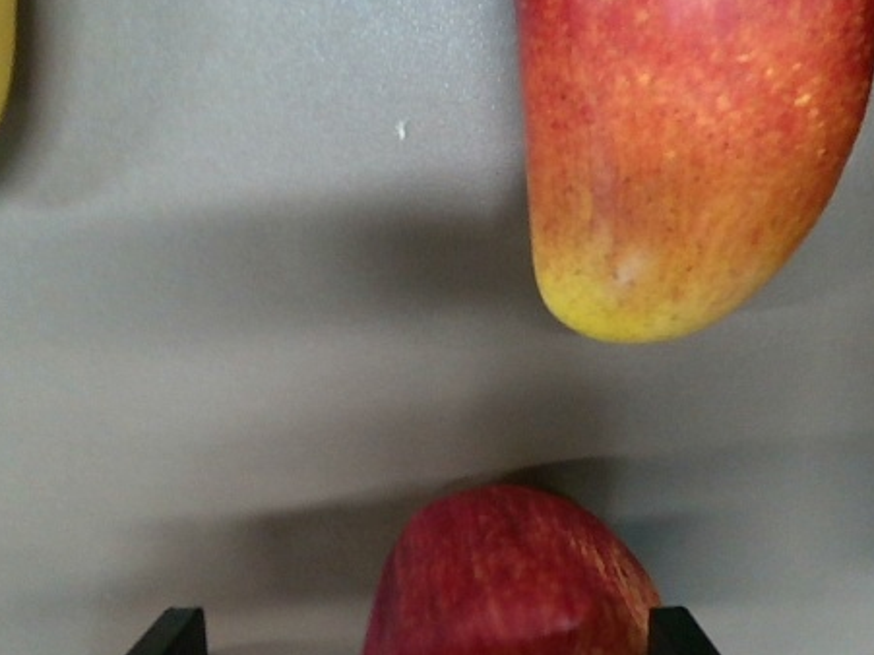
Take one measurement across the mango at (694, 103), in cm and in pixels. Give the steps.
Real size ~ 5.6 cm
Edge pixels: (524, 103), (867, 103)
Apparent size = 867 - 524 = 343 px
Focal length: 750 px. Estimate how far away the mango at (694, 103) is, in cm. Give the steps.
Depth = focal length * real size / apparent size = 750 * 5.6 / 343 = 12.2 cm
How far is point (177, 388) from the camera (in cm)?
18.2
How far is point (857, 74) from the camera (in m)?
0.117
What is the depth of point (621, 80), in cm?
11.6
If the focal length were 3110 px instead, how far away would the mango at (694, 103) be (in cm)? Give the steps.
Depth = focal length * real size / apparent size = 3110 * 5.6 / 343 = 50.8 cm
